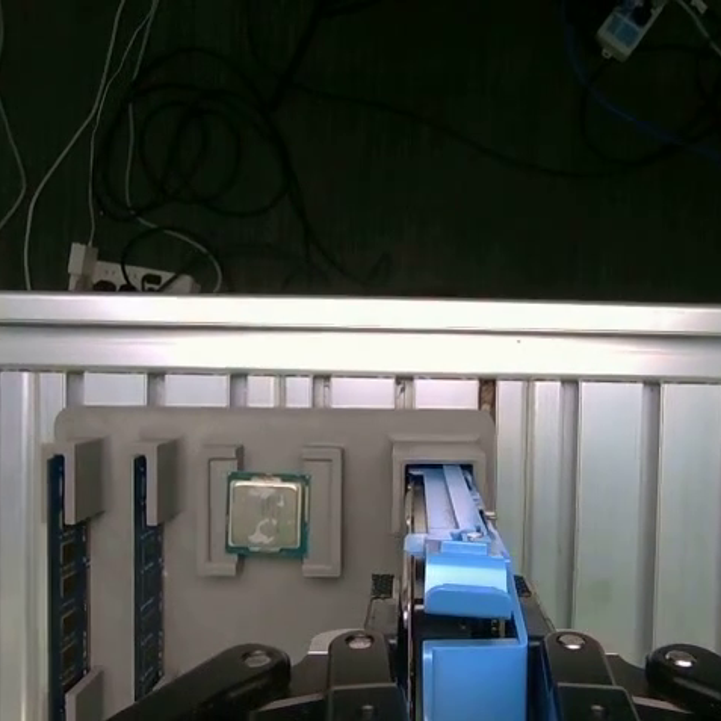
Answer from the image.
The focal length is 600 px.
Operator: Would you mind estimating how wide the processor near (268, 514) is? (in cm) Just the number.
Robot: 3.5
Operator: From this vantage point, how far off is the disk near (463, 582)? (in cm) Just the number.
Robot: 13.0
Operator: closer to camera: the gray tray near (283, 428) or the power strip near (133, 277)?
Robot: gray tray
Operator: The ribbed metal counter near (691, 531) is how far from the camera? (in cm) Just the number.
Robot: 28.9
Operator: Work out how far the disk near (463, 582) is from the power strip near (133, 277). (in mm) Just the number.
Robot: 1129
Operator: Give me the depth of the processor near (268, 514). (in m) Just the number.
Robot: 0.266
